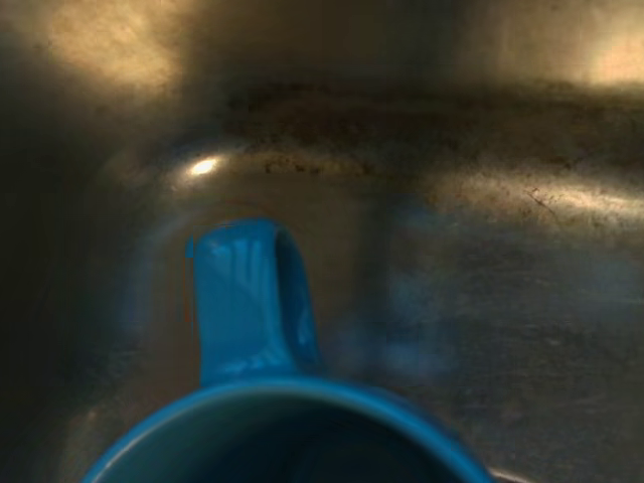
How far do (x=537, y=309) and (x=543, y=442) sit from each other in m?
0.043

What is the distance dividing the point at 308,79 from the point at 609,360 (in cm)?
13.3

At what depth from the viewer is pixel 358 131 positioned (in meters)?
0.208

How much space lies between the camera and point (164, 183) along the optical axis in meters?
0.219

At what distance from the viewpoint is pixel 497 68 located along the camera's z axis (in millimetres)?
183

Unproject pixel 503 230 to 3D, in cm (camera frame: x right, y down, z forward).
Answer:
(5.9, -0.5, 20.5)

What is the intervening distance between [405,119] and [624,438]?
125 millimetres

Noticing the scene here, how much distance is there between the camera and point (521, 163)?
20.5cm

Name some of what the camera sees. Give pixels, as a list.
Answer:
- blue handle [248, 308]
- mug [282, 433]

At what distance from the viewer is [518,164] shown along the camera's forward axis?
20.5 cm

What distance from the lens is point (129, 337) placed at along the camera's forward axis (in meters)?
0.222

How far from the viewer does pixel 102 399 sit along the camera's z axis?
218 millimetres

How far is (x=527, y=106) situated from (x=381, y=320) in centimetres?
8.5

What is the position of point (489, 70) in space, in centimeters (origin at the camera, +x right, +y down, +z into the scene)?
(4.8, -5.3, 18.4)

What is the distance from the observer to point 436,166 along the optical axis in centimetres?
21.0
